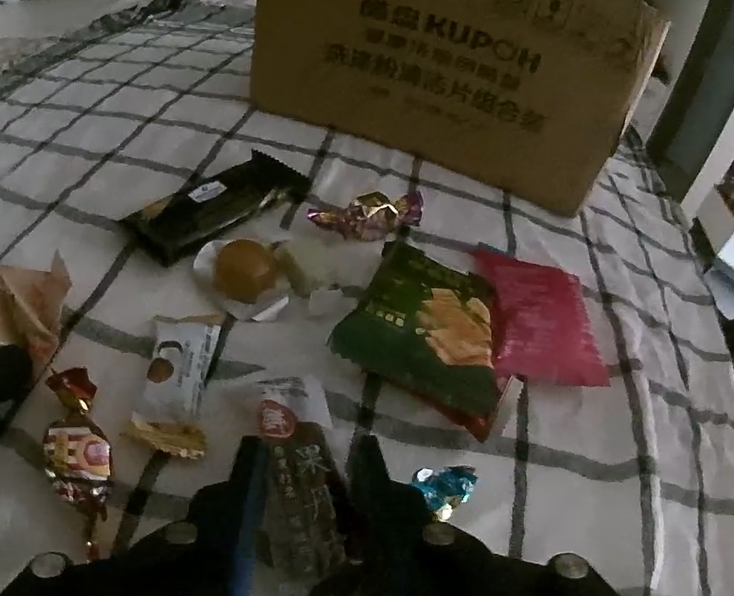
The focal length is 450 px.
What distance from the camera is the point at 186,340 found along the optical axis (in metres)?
0.142

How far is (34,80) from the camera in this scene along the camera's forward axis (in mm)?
290

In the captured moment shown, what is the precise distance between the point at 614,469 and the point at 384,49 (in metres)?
0.239

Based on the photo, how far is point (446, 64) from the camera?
22.5 centimetres

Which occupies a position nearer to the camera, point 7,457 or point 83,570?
point 83,570

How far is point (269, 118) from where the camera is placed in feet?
0.909

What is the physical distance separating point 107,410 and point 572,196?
0.271 metres

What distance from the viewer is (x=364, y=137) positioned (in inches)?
10.88

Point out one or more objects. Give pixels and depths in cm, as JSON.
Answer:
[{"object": "black bar wrapper", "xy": [215, 207], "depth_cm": 19.1}, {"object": "pink bag", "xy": [538, 319], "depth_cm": 17.5}, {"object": "small white packet", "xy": [179, 366], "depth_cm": 13.3}, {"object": "round bun", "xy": [246, 265], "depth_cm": 16.7}, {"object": "green chip bag", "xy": [422, 330], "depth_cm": 13.6}, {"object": "large cardboard box", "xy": [447, 61], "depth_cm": 22.3}]

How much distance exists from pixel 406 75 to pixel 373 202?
0.315 ft

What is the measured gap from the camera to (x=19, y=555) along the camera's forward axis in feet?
0.278

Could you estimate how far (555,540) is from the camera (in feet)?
0.423

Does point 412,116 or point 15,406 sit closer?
point 15,406

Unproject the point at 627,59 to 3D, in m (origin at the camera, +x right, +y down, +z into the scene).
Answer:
(0.142, -0.127, 0.185)

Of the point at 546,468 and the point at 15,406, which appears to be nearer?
the point at 15,406

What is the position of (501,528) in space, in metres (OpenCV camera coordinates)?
(0.047, 0.075, 0.129)

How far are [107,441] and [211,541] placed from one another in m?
0.059

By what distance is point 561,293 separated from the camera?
7.26 inches
